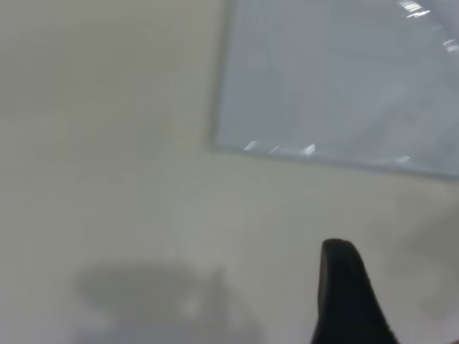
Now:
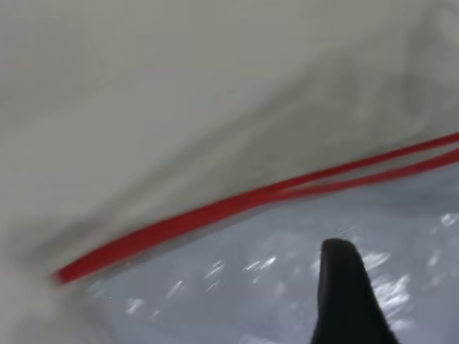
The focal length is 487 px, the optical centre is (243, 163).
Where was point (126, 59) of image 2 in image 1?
out of view
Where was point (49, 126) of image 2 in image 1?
[158, 21]
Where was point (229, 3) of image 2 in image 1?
out of view
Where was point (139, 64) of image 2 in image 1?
out of view
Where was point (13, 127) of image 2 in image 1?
[135, 19]
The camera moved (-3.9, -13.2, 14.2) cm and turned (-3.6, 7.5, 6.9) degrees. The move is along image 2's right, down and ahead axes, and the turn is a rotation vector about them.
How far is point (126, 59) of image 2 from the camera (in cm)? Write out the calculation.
Same point in image 1: out of view, so can't triangulate
Estimated depth ≈ 34.1 cm
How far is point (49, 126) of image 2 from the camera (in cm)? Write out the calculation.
Same point in image 1: (158, 21)
Lens distortion: small
With the camera's turn undone = (158, 21) rotated by (3.6, -7.5, -6.9) degrees = (68, -3)
Parallax in y = -3 - 126 = -129 px
Pixels from centre = -3 - 163 = -166 px
Depth = (focal length · move down - pixels from centre · move ahead) / parallax = (487 · (-13.2) - (-166) · 14.2) / (-129) = (-6428.4 - (-2357.2)) / (-129) = -4071.2 / (-129) = 31.6 cm
